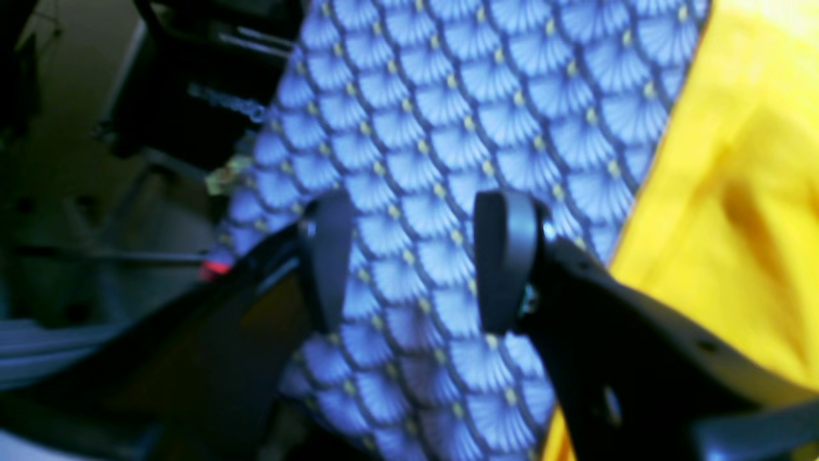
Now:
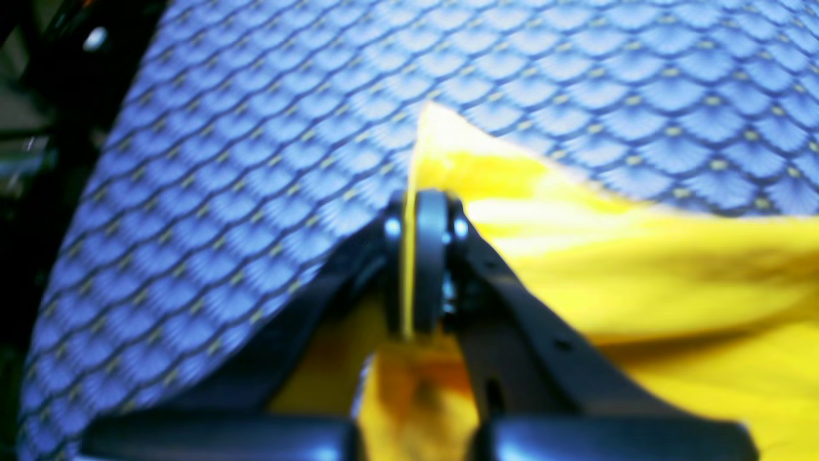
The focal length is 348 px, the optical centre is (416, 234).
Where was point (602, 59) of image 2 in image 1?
out of view
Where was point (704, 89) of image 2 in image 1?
out of view
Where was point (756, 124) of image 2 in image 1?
out of view
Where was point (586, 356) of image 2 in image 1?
on the gripper
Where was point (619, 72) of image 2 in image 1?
out of view
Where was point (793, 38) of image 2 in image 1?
out of view
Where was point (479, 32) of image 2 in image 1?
out of view
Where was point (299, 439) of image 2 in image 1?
on the gripper
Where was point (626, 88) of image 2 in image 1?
out of view
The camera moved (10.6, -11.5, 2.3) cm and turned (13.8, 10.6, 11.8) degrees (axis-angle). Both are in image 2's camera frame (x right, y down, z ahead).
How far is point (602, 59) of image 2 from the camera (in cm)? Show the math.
Same point in image 1: out of view, so can't triangulate
Depth ≈ 21.4 cm
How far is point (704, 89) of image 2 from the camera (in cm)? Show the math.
Same point in image 1: out of view, so can't triangulate
Depth ≈ 19.7 cm
